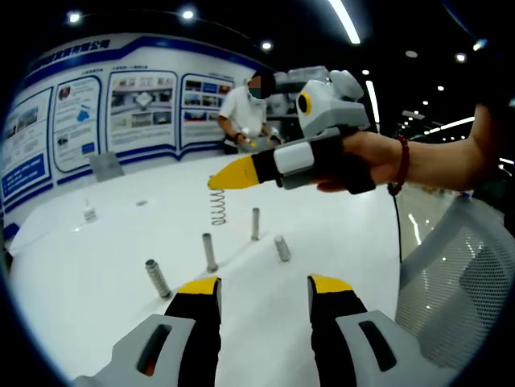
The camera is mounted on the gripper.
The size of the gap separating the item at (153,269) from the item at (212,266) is 64 mm.
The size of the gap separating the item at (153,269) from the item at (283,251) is 162 mm.
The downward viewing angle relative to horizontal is 20°.
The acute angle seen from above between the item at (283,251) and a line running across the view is 78°.
